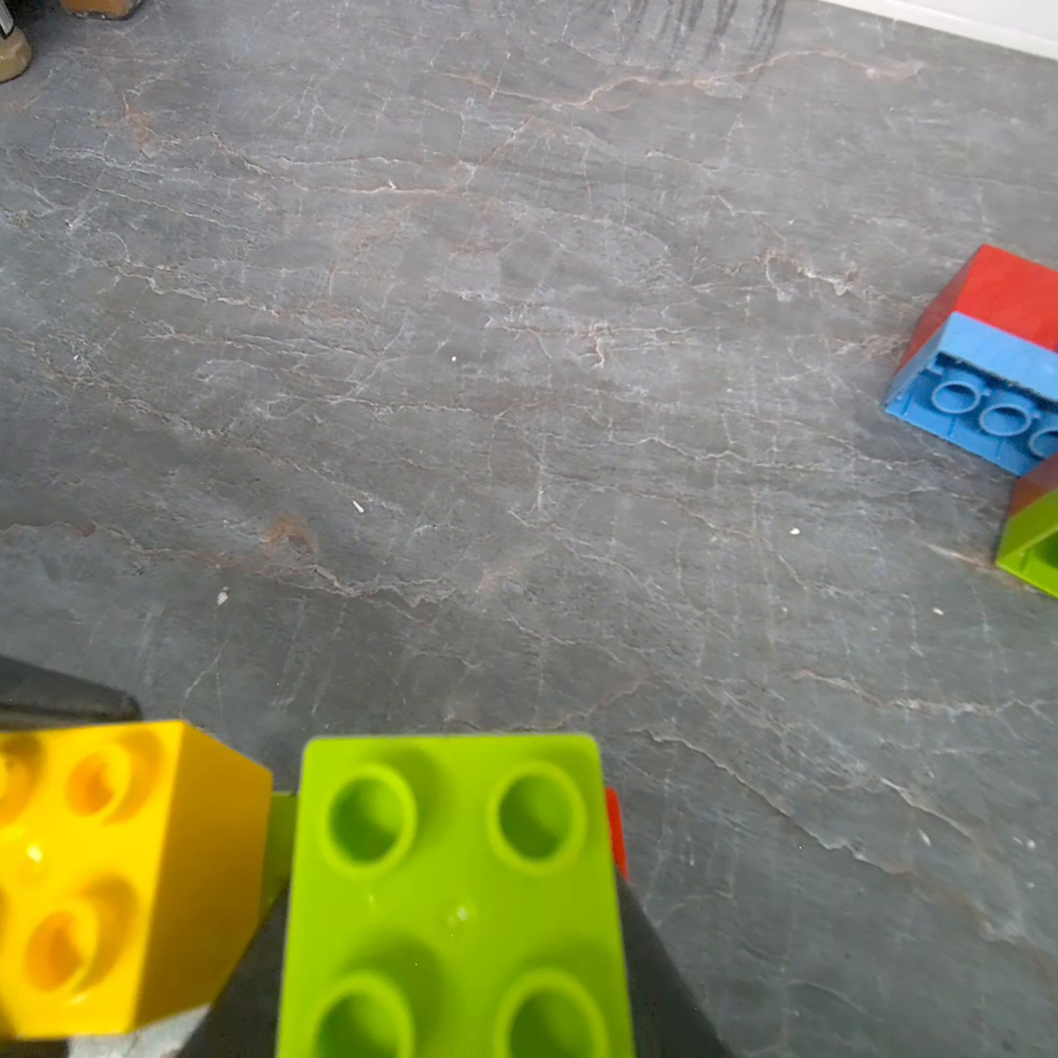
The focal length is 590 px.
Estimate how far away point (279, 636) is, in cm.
18.8
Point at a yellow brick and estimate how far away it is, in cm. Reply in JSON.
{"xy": [82, 905], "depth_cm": 6.7}
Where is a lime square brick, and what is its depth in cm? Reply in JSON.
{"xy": [452, 942], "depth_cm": 5.4}
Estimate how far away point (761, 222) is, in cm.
27.1
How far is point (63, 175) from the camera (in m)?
0.293
